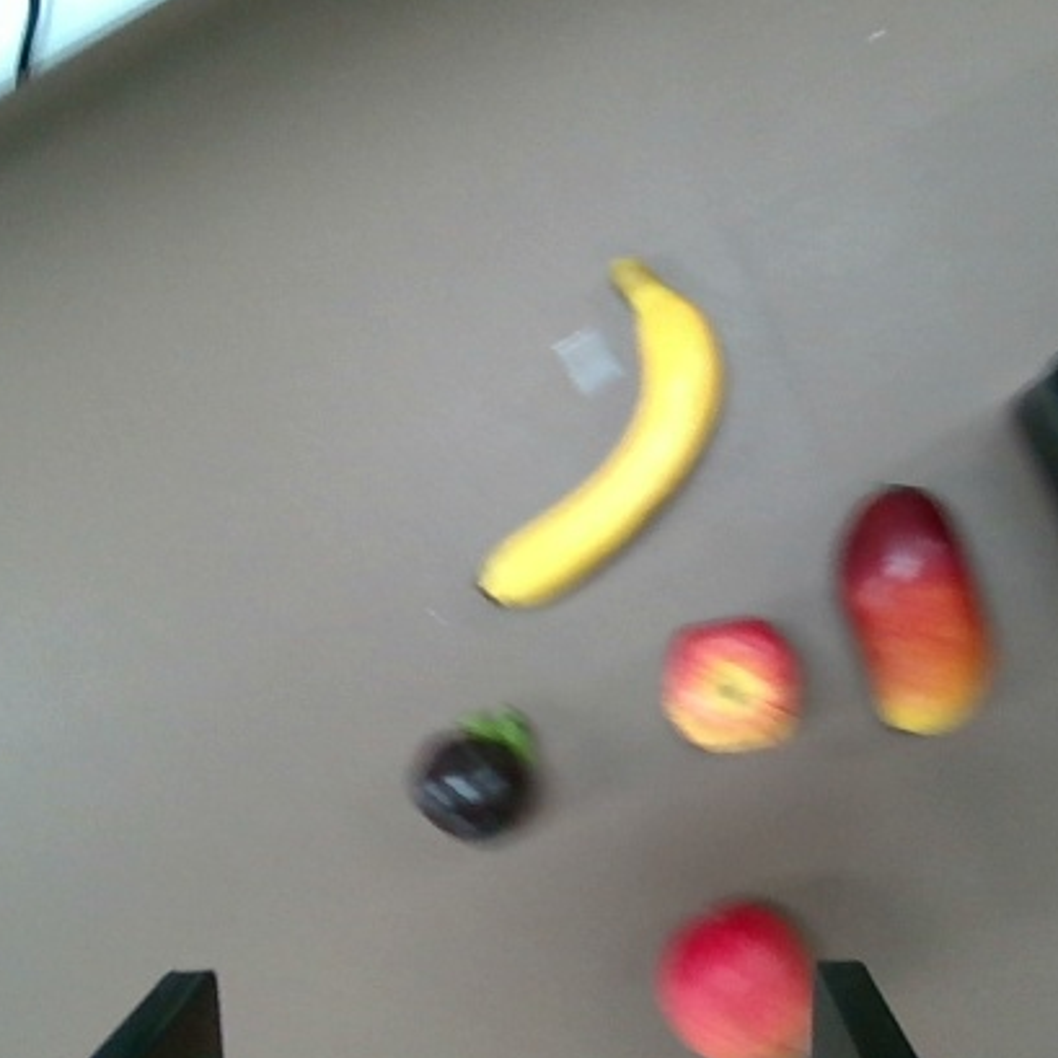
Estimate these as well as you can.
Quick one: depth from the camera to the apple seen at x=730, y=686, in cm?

Roughly 47.9 cm.

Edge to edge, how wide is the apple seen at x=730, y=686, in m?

0.066 m wide.

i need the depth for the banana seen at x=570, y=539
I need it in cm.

It's about 51.6 cm away.

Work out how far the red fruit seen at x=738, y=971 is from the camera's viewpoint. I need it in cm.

The depth is 48.9 cm.

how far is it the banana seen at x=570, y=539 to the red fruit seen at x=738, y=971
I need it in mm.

About 230 mm, straight-line.

